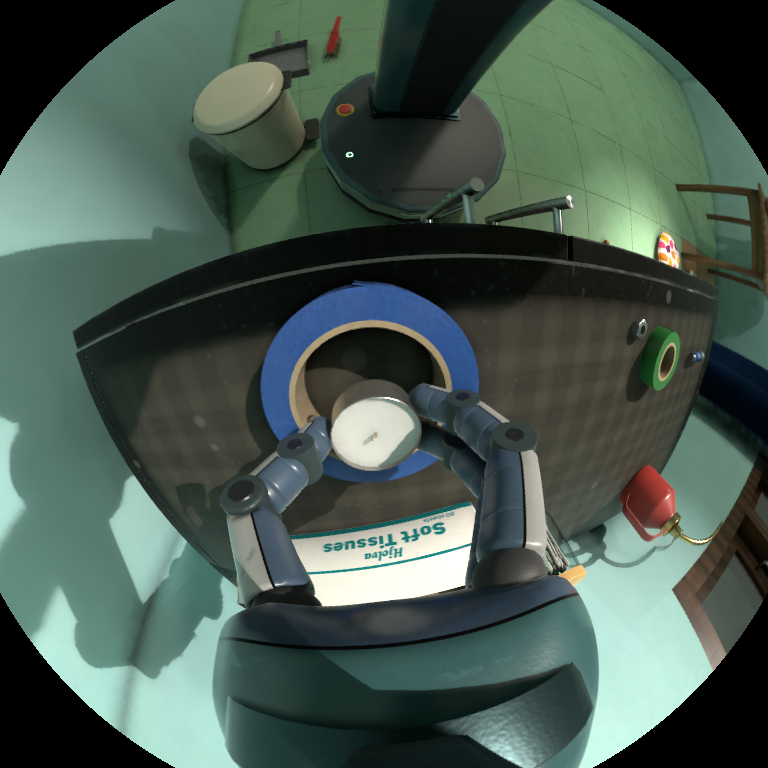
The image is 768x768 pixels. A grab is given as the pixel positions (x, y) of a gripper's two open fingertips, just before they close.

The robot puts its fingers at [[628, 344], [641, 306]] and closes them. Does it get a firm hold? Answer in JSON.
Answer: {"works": true}

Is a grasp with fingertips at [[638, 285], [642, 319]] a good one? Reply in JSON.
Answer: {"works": false, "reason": "slips"}

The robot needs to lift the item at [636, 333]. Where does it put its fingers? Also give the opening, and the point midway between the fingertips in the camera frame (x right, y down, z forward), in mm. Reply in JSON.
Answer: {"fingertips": [[631, 345], [641, 309]], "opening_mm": 33, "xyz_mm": [219, -49, 149]}

